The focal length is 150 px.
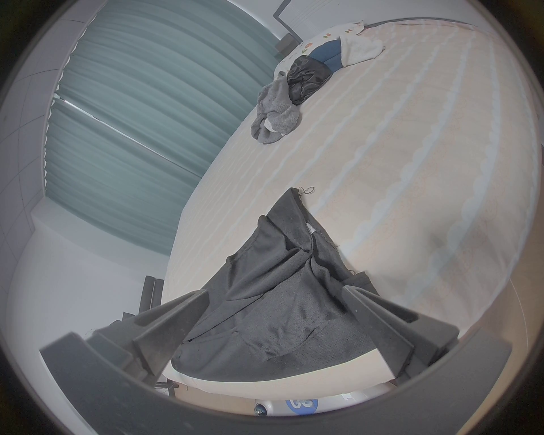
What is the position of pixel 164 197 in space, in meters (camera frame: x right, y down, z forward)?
(-1.426, -0.265, 1.672)

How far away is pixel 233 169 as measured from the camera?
1.983ft

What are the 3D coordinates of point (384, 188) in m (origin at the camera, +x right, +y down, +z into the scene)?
(0.129, -0.034, 0.141)

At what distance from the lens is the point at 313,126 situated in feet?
0.963

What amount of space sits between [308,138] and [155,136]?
1781mm

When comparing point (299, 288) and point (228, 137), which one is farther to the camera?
point (228, 137)

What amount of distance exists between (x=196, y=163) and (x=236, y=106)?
0.783 meters

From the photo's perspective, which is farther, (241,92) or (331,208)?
(241,92)

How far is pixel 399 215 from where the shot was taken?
120 millimetres

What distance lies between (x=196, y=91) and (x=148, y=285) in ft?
8.425

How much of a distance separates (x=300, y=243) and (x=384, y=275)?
105 mm

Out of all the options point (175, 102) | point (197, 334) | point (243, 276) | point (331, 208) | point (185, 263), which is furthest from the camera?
point (175, 102)

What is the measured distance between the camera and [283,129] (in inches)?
13.98

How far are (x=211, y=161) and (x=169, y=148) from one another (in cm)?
51.2

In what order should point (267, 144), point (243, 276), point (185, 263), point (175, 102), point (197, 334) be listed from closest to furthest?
point (243, 276)
point (197, 334)
point (267, 144)
point (185, 263)
point (175, 102)

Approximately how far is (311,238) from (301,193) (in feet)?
0.291

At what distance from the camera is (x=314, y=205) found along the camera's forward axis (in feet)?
0.687

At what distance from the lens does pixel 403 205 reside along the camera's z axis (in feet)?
0.392

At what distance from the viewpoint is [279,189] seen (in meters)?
0.286

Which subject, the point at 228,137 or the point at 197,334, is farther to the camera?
the point at 228,137

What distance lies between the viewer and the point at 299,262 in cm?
16.7

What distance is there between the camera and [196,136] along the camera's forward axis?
4.459ft

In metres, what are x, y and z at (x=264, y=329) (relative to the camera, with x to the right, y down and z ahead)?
(-0.009, 0.142, 0.159)
